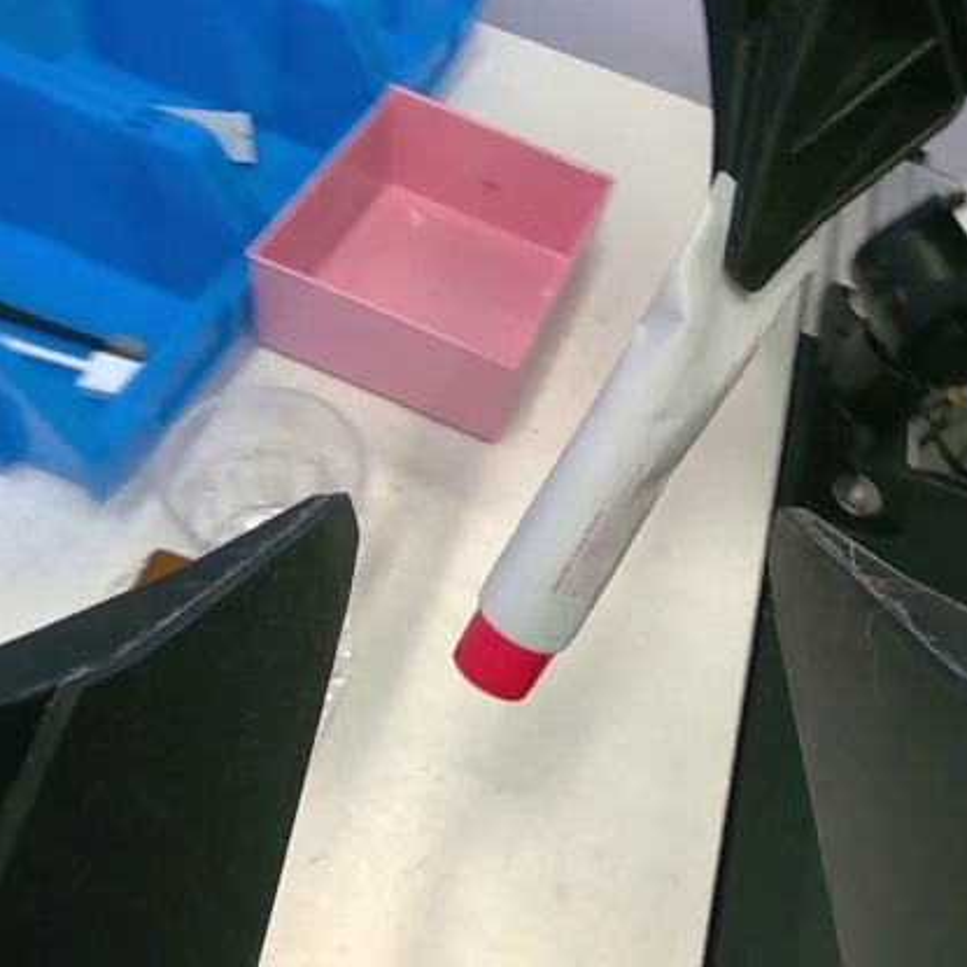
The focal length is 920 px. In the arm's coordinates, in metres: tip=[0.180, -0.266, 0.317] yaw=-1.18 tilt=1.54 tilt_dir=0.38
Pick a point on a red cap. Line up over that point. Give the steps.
Red cap: pixel (492, 662)
Spot straight below the gripper: (406, 882)
Offset right in the image ≈ 0.006 m
Offset up in the image ≈ 0.025 m
Image right, in the arm's axes = (cos(yaw), sin(yaw)) = (cos(-1.18), sin(-1.18)) = (0.381, -0.925)
Image up, in the arm's axes = (-sin(yaw), cos(yaw)) = (0.925, 0.381)
Move = offset right · image right + offset up · image up = 0.006 · (0.381, -0.925) + 0.025 · (0.925, 0.381) = (0.025, 0.004) m
Target = tip + move = (0.180, -0.266) + (0.025, 0.004) = (0.205, -0.262) m
Distance to move = √(0.025² + 0.004²) = 0.025 m
Lined up to begin with (within 0.02 m)? 0.025 ≥ 0.02, so no
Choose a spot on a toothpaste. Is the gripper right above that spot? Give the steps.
Toothpaste: pixel (700, 332)
Spot straight below the gripper: (406, 882)
Offset right in the image ≈ 0.043 m
Offset up in the image ≈ 0.087 m
Image right, in the arm's axes = (cos(yaw), sin(yaw)) = (cos(-1.18), sin(-1.18)) = (0.381, -0.925)
Image up, in the arm's axes = (-sin(yaw), cos(yaw)) = (0.925, 0.381)
Move = offset right · image right + offset up · image up = 0.043 · (0.381, -0.925) + 0.087 · (0.925, 0.381) = (0.097, -0.007) m
Target = tip + move = (0.180, -0.266) + (0.097, -0.007) = (0.277, -0.273) m
Distance to move = √(0.097² + (-0.007)²) = 0.097 m
Lined up (within 0.02 m)? 0.097 ≥ 0.02, so no
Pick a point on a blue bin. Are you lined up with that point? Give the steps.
Blue bin: pixel (85, 208)
Spot straight below the gripper: (406, 882)
Offset right in the image ≈ -0.217 m
Offset up in the image ≈ 0.306 m
Image right, in the arm's axes = (cos(yaw), sin(yaw)) = (cos(-1.18), sin(-1.18)) = (0.381, -0.925)
Image up, in the arm's axes = (-sin(yaw), cos(yaw)) = (0.925, 0.381)
Move = offset right · image right + offset up · image up = -0.217 · (0.381, -0.925) + 0.306 · (0.925, 0.381) = (0.200, 0.317) m
Target = tip + move = (0.180, -0.266) + (0.200, 0.317) = (0.380, 0.051) m
Distance to move = √(0.200² + 0.317²) = 0.375 m
Lined up (within 0.02 m)? 0.375 ≥ 0.02, so no
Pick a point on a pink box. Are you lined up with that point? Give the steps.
Pink box: pixel (411, 273)
Spot straight below the gripper: (406, 882)
Offset right in the image ≈ -0.043 m
Offset up in the image ≈ 0.341 m
Image right, in the arm's axes = (cos(yaw), sin(yaw)) = (cos(-1.18), sin(-1.18)) = (0.381, -0.925)
Image up, in the arm's axes = (-sin(yaw), cos(yaw)) = (0.925, 0.381)
Move = offset right · image right + offset up · image up = -0.043 · (0.381, -0.925) + 0.341 · (0.925, 0.381) = (0.299, 0.170) m
Target = tip + move = (0.180, -0.266) + (0.299, 0.170) = (0.479, -0.096) m
Distance to move = √(0.299² + 0.170²) = 0.344 m
Lined up (within 0.02 m)? 0.344 ≥ 0.02, so no
